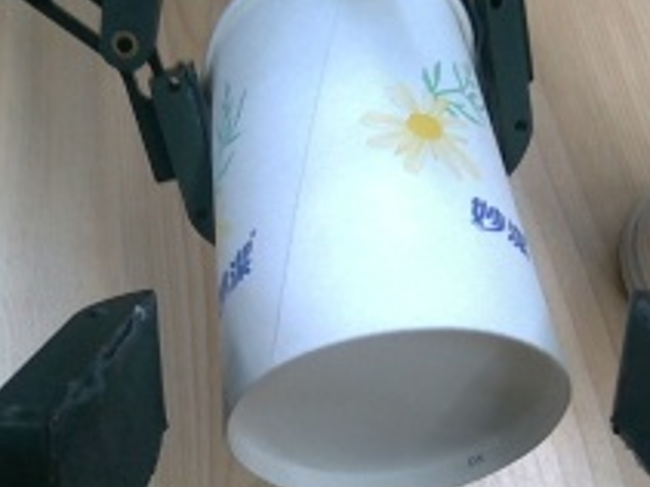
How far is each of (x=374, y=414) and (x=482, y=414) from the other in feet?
0.058

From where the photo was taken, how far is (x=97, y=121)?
25.7 centimetres

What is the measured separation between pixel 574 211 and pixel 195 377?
0.146 metres

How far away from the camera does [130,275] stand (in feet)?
0.753

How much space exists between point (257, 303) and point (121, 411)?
0.025 m

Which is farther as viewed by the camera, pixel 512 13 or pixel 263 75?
pixel 512 13

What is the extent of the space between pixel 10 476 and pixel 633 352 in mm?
77

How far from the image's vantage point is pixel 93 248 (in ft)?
0.767

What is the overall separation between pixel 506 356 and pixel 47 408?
0.059 metres

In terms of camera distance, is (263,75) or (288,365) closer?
(288,365)

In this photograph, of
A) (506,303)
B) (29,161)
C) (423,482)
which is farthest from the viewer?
(29,161)

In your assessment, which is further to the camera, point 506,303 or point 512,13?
point 512,13

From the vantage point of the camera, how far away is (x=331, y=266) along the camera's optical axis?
93mm

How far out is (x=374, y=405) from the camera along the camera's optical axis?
100mm

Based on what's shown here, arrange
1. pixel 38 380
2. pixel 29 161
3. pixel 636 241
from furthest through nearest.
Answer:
pixel 29 161 > pixel 636 241 > pixel 38 380

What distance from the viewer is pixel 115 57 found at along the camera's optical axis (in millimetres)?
132

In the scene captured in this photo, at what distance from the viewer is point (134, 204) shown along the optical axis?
24.2 centimetres

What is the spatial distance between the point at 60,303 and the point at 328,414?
0.503 ft

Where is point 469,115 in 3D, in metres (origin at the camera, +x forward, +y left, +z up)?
(0.115, -0.024, 0.021)

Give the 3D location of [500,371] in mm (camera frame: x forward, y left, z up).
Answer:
(95, -25, -18)

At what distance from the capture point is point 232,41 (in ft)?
0.437

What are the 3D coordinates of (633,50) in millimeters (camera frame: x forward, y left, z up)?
(277, -126, 78)

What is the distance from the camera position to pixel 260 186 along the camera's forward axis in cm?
10.6
